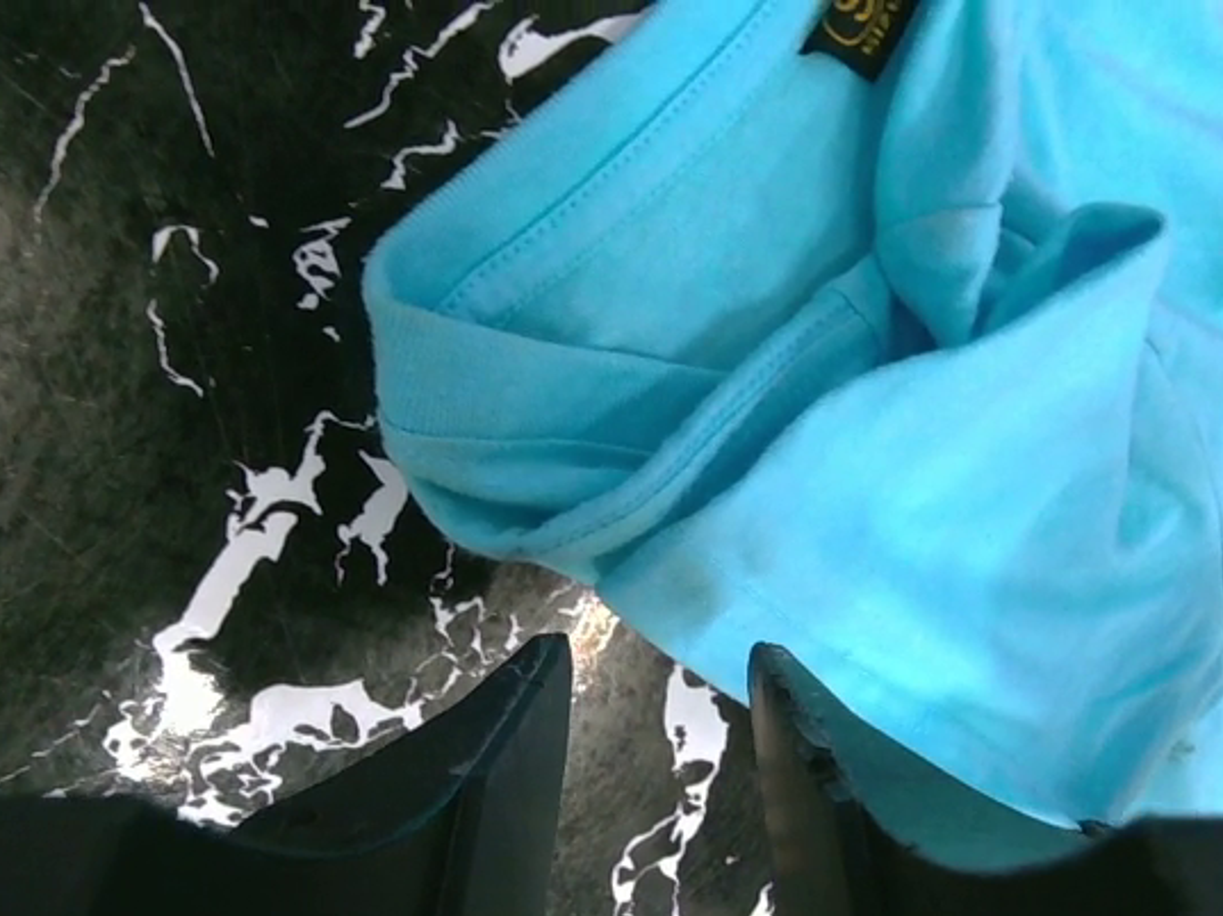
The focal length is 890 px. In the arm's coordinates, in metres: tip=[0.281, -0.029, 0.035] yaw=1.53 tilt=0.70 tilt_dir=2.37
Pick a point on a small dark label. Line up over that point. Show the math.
Small dark label: at (846, 35)
Where the gripper would land: (590, 609)
Offset right in the picture ≈ 0.043 m
Offset up in the picture ≈ 0.101 m
Picture right, in the arm's axes = (cos(yaw), sin(yaw)) = (cos(1.53), sin(1.53)) = (0.041, 0.999)
Picture up, in the arm's axes = (-sin(yaw), cos(yaw)) = (-0.999, 0.041)
Move = offset right * picture right + offset up * picture up = 0.043 * (0.041, 0.999) + 0.101 * (-0.999, 0.041) = (-0.099, 0.047) m
Goal = tip + move = (0.281, -0.029) + (-0.099, 0.047) = (0.182, 0.018) m
Length of the move = sqrt((-0.099)^2 + 0.047^2) = 0.110 m
Lined up already (within 0.02 m)? 0.110 >= 0.02, so no
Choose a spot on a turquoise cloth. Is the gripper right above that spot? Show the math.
Turquoise cloth: at (964, 377)
Where the gripper would land: (590, 609)
Offset right in the picture ≈ 0.058 m
Offset up in the picture ≈ 0.046 m
Picture right, in the arm's axes = (cos(yaw), sin(yaw)) = (cos(1.53), sin(1.53)) = (0.041, 0.999)
Picture up, in the arm's axes = (-sin(yaw), cos(yaw)) = (-0.999, 0.041)
Move = offset right * picture right + offset up * picture up = 0.058 * (0.041, 0.999) + 0.046 * (-0.999, 0.041) = (-0.044, 0.060) m
Goal = tip + move = (0.281, -0.029) + (-0.044, 0.060) = (0.237, 0.031) m
Length of the move = sqrt((-0.044)^2 + 0.060^2) = 0.074 m
Lined up (within 0.02 m)? 0.074 >= 0.02, so no
